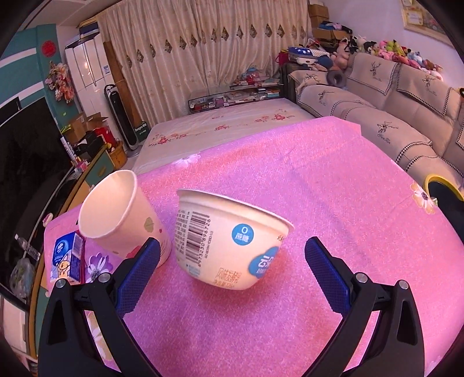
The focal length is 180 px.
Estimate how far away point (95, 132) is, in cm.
149.2
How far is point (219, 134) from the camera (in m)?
1.520
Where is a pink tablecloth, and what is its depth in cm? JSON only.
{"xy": [319, 188], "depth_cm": 20.3}
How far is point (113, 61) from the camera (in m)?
1.535
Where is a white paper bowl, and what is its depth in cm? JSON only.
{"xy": [229, 241], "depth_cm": 9.7}
